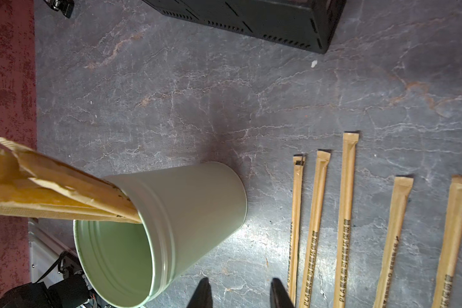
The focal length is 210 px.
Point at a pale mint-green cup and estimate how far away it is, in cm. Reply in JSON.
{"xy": [190, 200], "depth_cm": 19.9}
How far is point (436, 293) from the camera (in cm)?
20.5
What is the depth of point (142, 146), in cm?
37.4
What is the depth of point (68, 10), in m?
0.42
